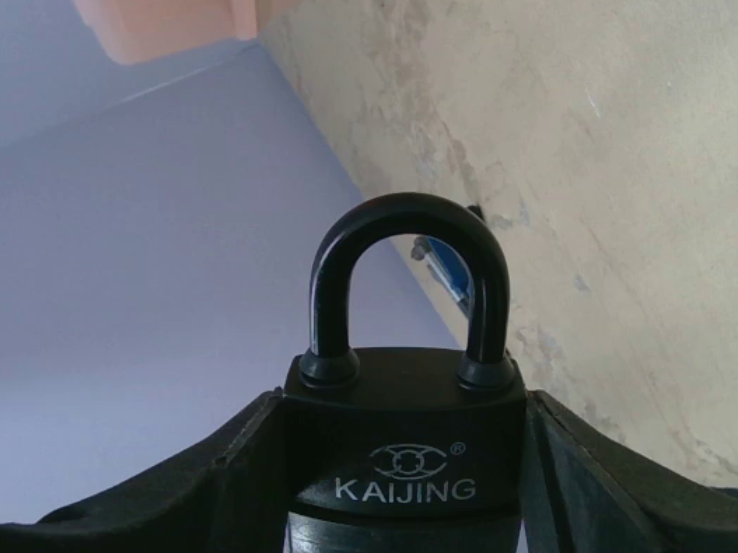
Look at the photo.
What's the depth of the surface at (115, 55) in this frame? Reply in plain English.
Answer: In camera coordinates, the surface at (115, 55) has a depth of 0.449 metres.
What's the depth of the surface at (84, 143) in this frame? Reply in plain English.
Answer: In this image, the depth of the surface at (84, 143) is roughly 0.836 metres.
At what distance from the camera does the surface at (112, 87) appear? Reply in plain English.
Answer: The surface at (112, 87) has a depth from the camera of 0.823 metres.
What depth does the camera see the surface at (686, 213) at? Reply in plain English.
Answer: From where the picture was taken, the surface at (686, 213) is about 0.321 metres away.
